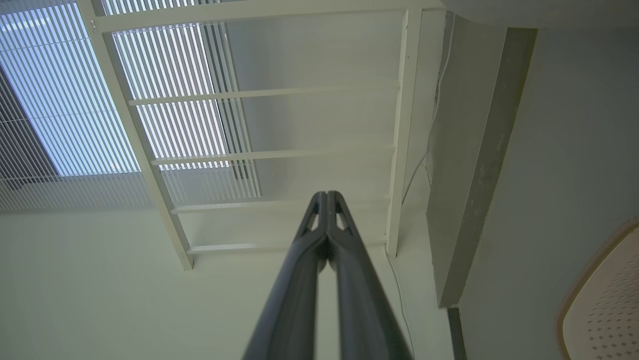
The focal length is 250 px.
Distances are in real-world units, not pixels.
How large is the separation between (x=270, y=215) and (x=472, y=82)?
0.856 meters

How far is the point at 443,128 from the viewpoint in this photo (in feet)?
2.628

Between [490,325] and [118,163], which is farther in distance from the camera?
[118,163]

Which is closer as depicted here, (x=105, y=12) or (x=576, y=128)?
(x=576, y=128)

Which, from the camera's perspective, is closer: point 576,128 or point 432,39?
point 576,128

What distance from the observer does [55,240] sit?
43.80 inches

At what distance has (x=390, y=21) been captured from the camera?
0.813m

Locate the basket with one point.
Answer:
(606, 310)

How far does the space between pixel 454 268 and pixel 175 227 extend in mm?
1012

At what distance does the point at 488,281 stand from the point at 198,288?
1049mm

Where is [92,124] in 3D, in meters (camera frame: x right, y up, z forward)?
(-0.991, 0.237, 1.026)

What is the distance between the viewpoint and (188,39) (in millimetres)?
750

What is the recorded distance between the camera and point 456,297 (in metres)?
0.886

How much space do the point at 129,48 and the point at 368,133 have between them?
2.855ft

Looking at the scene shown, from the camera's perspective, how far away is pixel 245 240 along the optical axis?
1035 millimetres

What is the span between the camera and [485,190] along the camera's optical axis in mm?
671

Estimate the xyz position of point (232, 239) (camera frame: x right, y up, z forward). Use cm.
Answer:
(-36.8, -25.9, 104.1)

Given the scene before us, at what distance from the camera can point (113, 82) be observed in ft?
2.221
